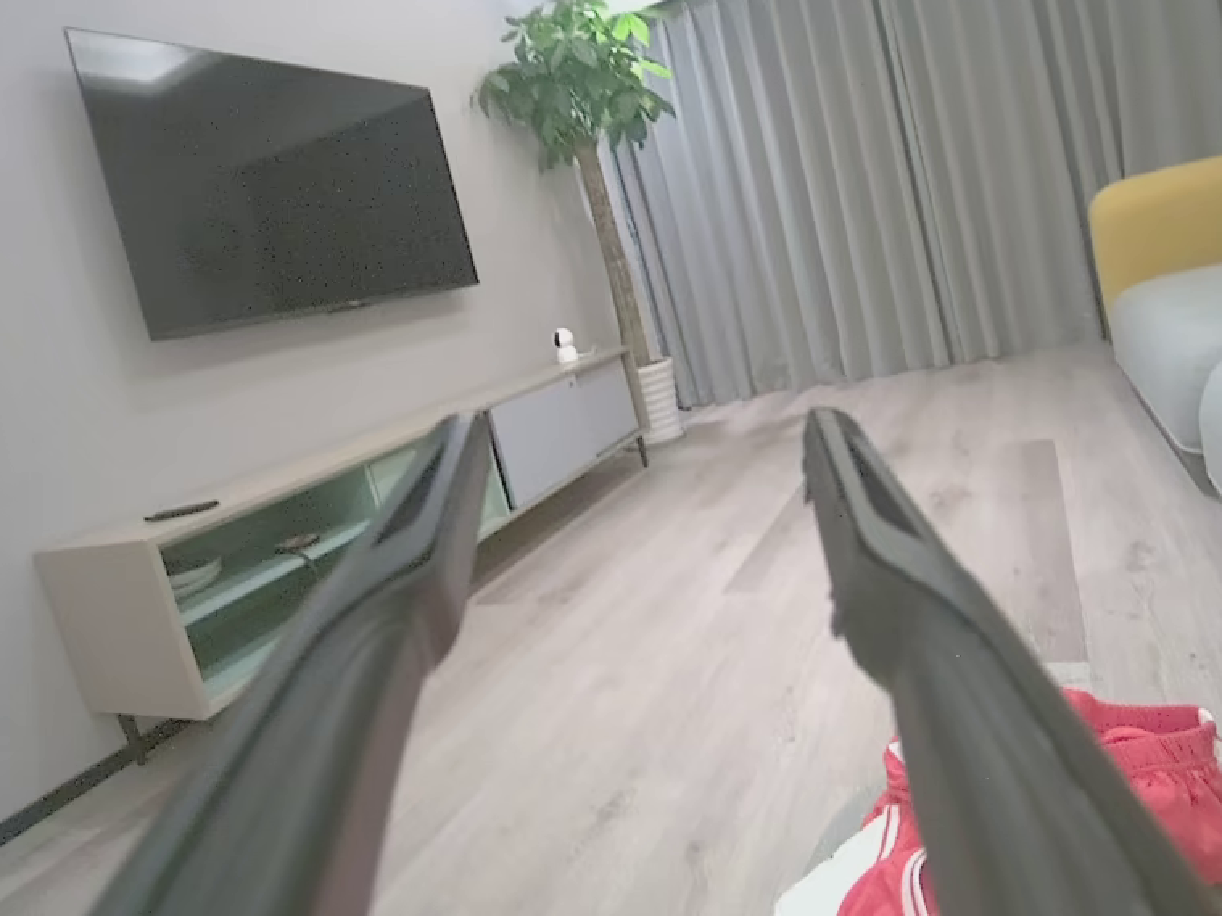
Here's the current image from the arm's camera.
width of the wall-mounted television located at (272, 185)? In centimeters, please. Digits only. 72.5
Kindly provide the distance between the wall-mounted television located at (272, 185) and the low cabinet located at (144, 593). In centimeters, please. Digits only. 113.6
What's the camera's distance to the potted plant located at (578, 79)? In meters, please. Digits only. 3.183
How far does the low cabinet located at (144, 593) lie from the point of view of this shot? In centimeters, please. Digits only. 147.2
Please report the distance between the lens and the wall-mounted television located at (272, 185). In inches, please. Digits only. 83.7
